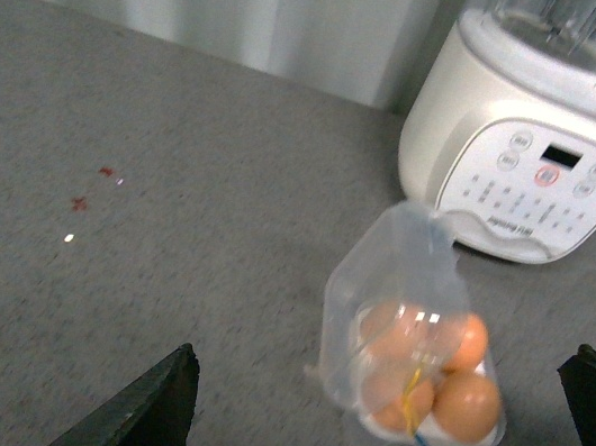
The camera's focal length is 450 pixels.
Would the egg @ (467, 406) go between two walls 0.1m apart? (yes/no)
Yes
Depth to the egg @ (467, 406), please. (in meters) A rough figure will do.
0.25m
